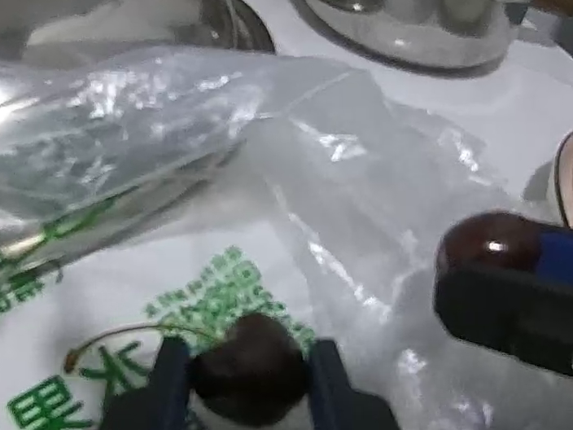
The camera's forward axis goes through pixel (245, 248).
Operator: Along the camera axes (x right, y up, z backward), how far is the dark cherry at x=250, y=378 from the camera in each direction? Give signed values in inches.
Robot: (0.0, -1.3, -4.3)
